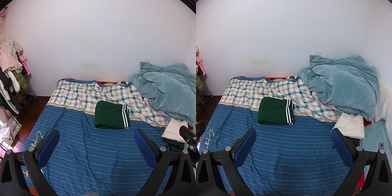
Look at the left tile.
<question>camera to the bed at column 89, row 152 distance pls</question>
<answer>0.593 meters</answer>
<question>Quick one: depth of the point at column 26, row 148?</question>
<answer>0.520 meters</answer>
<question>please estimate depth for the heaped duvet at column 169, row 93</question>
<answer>0.657 meters</answer>
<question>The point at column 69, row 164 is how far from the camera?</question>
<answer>0.504 meters</answer>
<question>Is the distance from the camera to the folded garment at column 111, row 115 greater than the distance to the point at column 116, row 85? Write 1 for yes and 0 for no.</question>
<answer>0</answer>
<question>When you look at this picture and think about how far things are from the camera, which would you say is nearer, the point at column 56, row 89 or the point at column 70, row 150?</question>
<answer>the point at column 70, row 150</answer>
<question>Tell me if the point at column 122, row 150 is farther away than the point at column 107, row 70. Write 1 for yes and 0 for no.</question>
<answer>0</answer>
